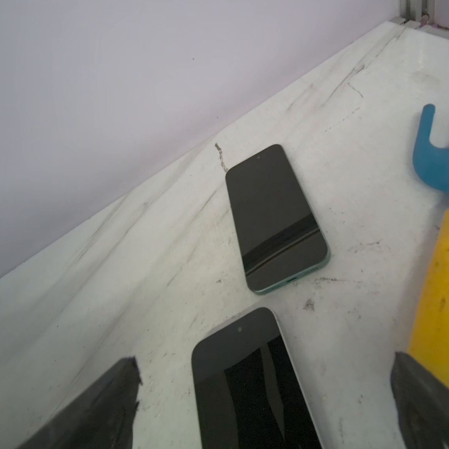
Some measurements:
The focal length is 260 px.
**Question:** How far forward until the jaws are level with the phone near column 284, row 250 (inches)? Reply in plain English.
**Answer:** The phone near column 284, row 250 lies ahead of the gripper tips, along the gripper axis, by 5 inches.

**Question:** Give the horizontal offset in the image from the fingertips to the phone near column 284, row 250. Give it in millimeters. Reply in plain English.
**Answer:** The sideways correction needed to align the end effector with the phone near column 284, row 250 is 18 millimeters right.

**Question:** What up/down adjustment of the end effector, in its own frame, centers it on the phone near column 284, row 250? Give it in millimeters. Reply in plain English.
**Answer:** In gripper coordinates, the vertical correction needed to align with the phone near column 284, row 250 is 30 millimeters down.

